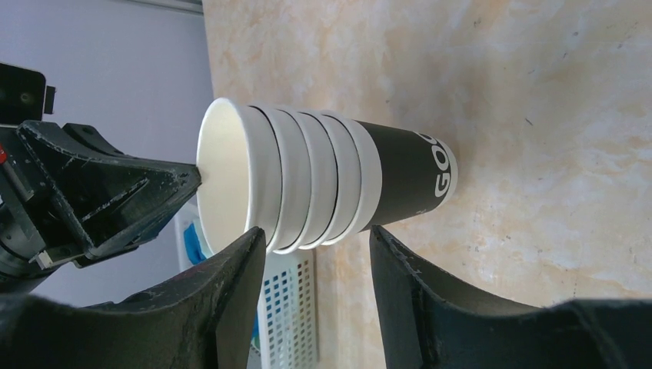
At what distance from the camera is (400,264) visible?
99 millimetres

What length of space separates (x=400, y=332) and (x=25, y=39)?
734 millimetres

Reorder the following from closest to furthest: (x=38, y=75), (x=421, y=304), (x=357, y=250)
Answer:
(x=421, y=304) < (x=38, y=75) < (x=357, y=250)

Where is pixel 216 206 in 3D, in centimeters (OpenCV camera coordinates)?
(-6.8, 1.2, 20.5)

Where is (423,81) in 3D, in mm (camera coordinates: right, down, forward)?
(84, -91, 288)

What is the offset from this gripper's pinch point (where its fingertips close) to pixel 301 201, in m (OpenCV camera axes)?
(-0.008, -0.013, 0.018)

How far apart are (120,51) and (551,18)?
2.253ft

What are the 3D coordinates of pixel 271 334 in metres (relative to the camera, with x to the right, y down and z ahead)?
(-0.063, 0.171, 0.382)

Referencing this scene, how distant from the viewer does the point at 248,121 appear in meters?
0.155

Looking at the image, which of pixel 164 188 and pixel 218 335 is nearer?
pixel 218 335

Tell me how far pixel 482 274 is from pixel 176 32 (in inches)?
28.03

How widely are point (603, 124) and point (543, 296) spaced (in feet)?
0.397

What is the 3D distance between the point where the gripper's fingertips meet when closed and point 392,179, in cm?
7.4

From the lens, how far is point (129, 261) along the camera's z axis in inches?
24.96

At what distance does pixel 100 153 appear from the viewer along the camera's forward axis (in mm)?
221

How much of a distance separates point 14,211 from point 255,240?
0.584 ft

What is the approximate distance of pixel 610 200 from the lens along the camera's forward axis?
19.7 cm

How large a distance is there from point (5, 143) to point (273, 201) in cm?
18.3

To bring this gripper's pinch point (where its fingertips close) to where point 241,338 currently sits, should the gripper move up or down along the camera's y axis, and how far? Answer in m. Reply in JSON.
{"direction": "down", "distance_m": 0.028}

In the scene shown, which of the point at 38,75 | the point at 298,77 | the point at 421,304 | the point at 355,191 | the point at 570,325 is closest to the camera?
the point at 570,325

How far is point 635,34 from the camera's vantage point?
0.180m

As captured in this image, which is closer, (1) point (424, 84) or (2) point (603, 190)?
(2) point (603, 190)

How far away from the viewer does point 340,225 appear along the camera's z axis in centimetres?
18.7

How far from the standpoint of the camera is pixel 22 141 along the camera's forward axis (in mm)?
211

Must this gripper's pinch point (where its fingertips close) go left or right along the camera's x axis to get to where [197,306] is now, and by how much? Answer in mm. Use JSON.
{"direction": "left", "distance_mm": 23}

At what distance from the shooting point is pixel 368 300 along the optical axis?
38.1cm

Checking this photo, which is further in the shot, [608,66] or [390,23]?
[390,23]
